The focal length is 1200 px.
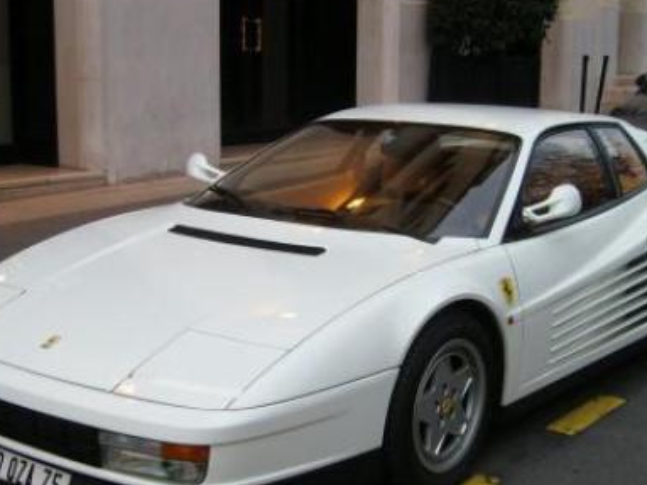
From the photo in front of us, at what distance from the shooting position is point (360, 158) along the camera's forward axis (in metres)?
5.46

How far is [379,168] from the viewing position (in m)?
5.35

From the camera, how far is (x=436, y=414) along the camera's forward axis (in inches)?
174

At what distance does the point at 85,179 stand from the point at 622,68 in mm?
12894

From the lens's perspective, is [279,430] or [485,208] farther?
[485,208]

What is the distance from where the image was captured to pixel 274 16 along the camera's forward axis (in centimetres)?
1468

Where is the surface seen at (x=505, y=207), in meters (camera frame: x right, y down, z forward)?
(0.76, -0.15, 4.98)

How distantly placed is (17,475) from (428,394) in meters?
1.46

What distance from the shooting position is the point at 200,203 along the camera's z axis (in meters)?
5.55

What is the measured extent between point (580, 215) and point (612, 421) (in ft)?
3.15

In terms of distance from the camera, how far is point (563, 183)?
214 inches

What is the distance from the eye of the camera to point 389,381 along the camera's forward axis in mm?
4095

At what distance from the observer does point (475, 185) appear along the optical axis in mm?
5099

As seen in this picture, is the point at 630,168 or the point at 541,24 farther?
the point at 541,24

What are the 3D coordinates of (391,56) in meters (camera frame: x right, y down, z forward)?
(0.82, -2.25, 14.67)

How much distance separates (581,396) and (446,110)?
1.54m

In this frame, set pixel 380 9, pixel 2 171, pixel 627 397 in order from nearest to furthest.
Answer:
pixel 627 397, pixel 2 171, pixel 380 9

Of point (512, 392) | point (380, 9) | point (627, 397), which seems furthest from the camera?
point (380, 9)

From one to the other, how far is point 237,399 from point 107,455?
0.46 metres

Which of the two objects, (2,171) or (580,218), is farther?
(2,171)

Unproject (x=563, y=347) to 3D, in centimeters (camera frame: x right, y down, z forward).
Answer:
(103, 45, 512)

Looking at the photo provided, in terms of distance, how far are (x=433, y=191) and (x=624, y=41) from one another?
1698cm

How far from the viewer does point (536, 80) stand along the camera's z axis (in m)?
15.6
